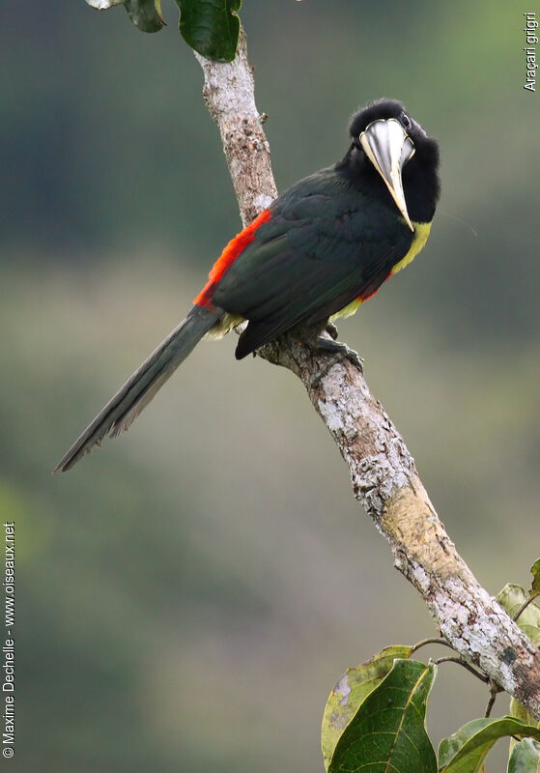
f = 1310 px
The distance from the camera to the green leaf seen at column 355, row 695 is 83.7 cm.
